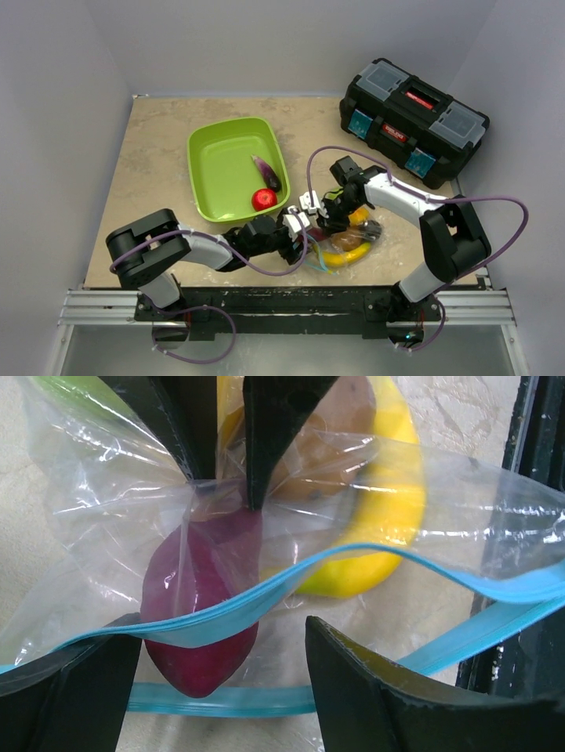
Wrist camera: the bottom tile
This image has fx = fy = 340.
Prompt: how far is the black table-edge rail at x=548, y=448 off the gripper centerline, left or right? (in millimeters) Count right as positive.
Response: 213

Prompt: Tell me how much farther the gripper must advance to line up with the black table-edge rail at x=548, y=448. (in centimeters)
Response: 12.7

